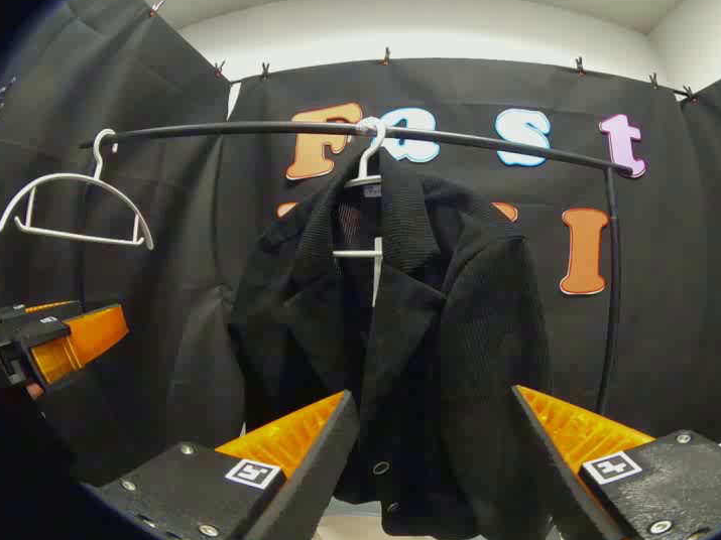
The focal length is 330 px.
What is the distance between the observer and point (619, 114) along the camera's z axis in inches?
30.69

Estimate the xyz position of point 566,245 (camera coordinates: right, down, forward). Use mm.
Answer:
(663, -81, 888)

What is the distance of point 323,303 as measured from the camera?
0.403 m

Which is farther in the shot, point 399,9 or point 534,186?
point 399,9

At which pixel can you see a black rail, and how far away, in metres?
(485, 142), 0.410 metres

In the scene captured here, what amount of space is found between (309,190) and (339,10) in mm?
1310

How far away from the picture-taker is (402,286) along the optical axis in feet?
0.990

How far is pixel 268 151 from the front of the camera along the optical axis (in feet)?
3.925

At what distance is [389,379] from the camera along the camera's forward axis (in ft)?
0.971

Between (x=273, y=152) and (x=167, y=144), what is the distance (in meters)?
0.445

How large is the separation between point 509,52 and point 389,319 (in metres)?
1.491

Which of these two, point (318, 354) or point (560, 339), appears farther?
point (560, 339)

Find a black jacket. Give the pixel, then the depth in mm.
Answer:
[394, 346], 294 mm

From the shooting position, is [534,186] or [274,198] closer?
[534,186]

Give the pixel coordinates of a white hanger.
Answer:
(364, 160)

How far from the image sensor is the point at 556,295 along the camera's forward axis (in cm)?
89.9

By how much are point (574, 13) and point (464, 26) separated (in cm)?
92.0

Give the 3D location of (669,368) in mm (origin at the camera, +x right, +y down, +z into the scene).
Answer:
(1127, 483, 750)

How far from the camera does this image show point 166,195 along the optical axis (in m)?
1.002

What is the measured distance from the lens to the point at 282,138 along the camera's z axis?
1170mm
